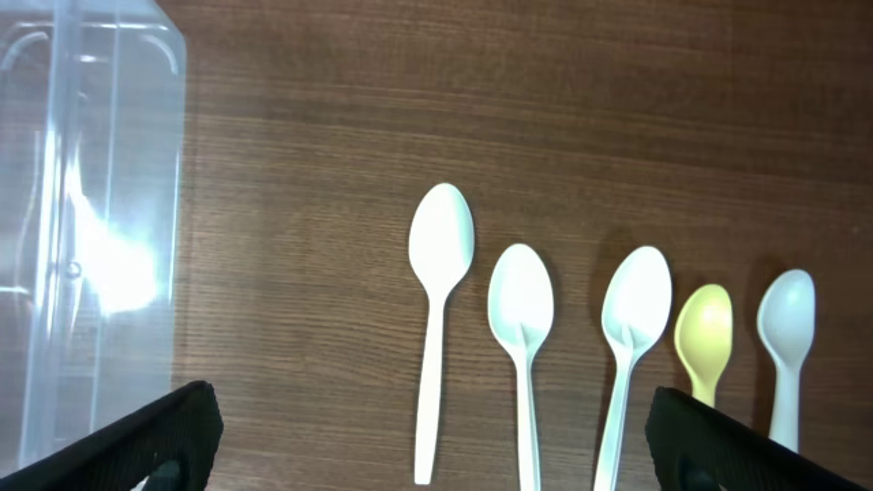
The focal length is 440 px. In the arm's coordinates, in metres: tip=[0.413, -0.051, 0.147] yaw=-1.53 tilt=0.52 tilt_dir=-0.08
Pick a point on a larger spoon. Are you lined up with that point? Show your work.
Larger spoon: pixel (441, 232)
Going straight down, the gripper lands at: (414, 330)
Error right in the image ≈ 0.015 m
Error up in the image ≈ 0.056 m
Image right, in the arm's axes = (cos(yaw), sin(yaw)) = (cos(-1.53), sin(-1.53)) = (0.041, -0.999)
Image up, in the arm's axes = (-sin(yaw), cos(yaw)) = (0.999, 0.041)
Move = error right * image right + error up * image up = 0.015 * (0.041, -0.999) + 0.056 * (0.999, 0.041) = (0.057, -0.013) m
New position = tip + move = (0.413, -0.051) + (0.057, -0.013) = (0.470, -0.064) m
Length of the move = sqrt(0.057^2 + (-0.013)^2) = 0.058 m
Lined up (within 0.02 m)? 0.058 >= 0.02, so no
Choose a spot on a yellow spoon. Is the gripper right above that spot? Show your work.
Yellow spoon: pixel (704, 322)
Going straight down, the gripper lands at: (414, 330)
Error right in the image ≈ 0.162 m
Error up in the image ≈ 0.005 m
Image right, in the arm's axes = (cos(yaw), sin(yaw)) = (cos(-1.53), sin(-1.53)) = (0.041, -0.999)
Image up, in the arm's axes = (-sin(yaw), cos(yaw)) = (0.999, 0.041)
Move = error right * image right + error up * image up = 0.162 * (0.041, -0.999) + 0.005 * (0.999, 0.041) = (0.012, -0.162) m
New position = tip + move = (0.413, -0.051) + (0.012, -0.162) = (0.425, -0.213) m
Length of the move = sqrt(0.012^2 + (-0.162)^2) = 0.162 m
Lined up (within 0.02 m)? 0.162 >= 0.02, so no
